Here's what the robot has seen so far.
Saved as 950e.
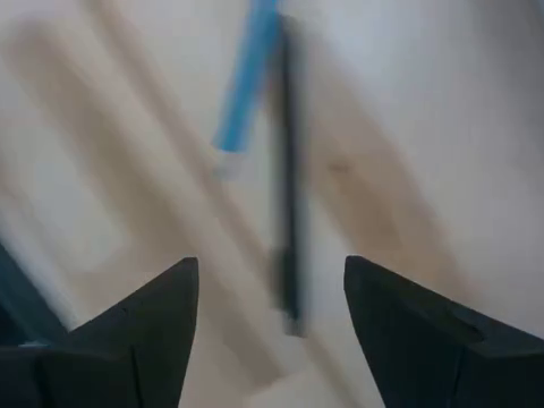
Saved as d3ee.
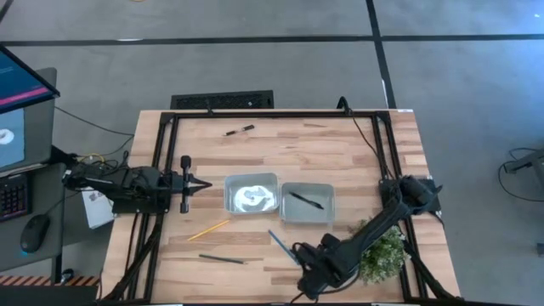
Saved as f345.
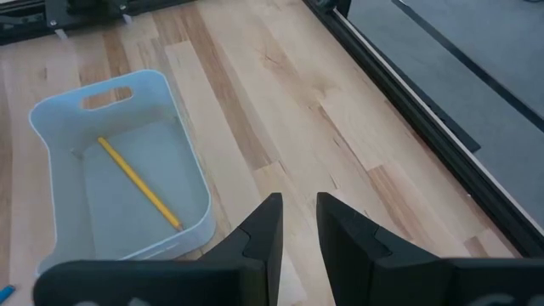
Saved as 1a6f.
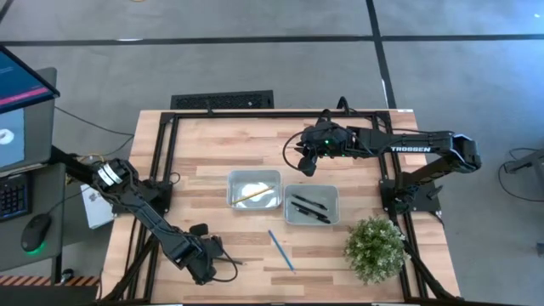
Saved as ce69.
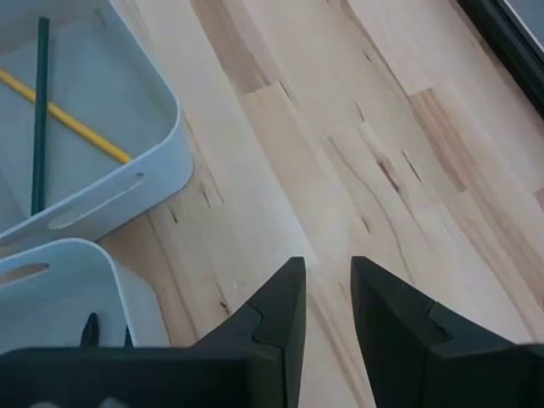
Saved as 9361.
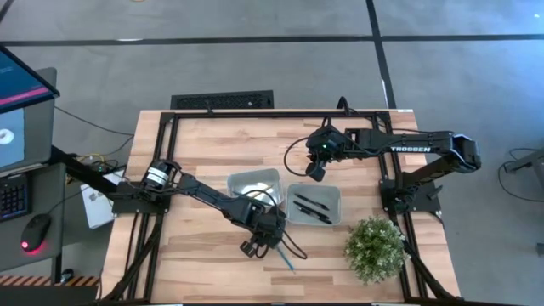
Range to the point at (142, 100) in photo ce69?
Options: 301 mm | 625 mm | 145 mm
301 mm
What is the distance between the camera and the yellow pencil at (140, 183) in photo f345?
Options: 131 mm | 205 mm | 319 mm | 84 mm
319 mm
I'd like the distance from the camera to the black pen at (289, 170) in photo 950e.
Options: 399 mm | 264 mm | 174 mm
174 mm
